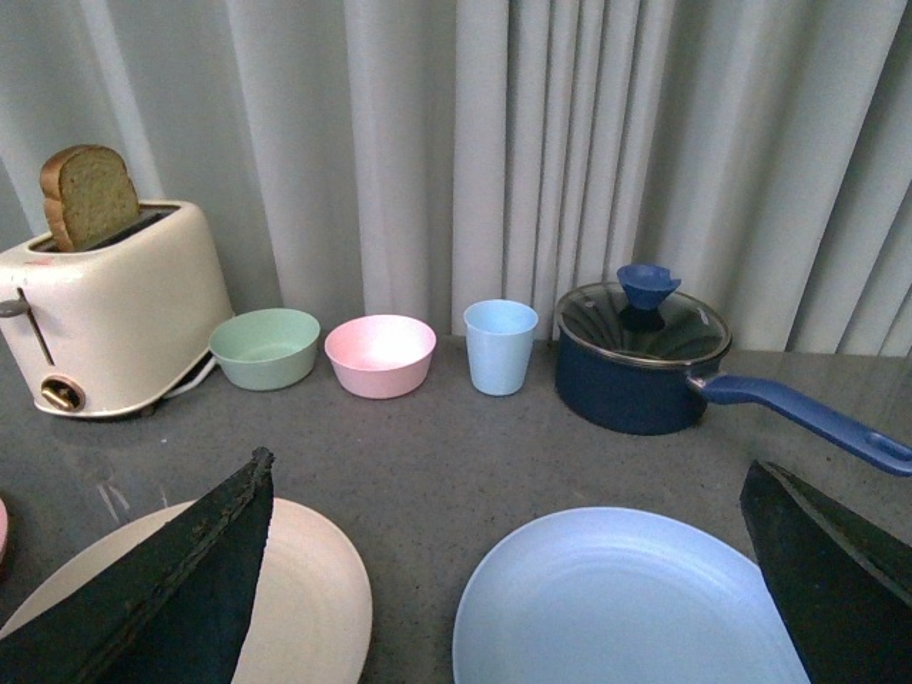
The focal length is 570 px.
how much to move the arm left or right and up or down so it lines up with the light blue plate @ x=593, y=594
Answer in cm. Format: JSON Count right and up as positive.
=> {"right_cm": 8.5, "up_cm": -27.0}
In the gripper's camera frame: up or down to point at the cream plate @ x=308, y=634? Format: JSON
=> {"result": "down"}
Relative to the hand, does the cream plate @ x=308, y=634 fall on the left or right? Format: JSON
=> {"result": "left"}
Tool tip moves 7.3 centimetres along its heading. Still short of the cream plate @ x=308, y=634 afterwards? Format: JSON
=> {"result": true}
The light blue plate @ x=593, y=594: how far in front of the fingers, along the direction the hand points? Answer in cm. Format: JSON
=> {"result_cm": 17.5}
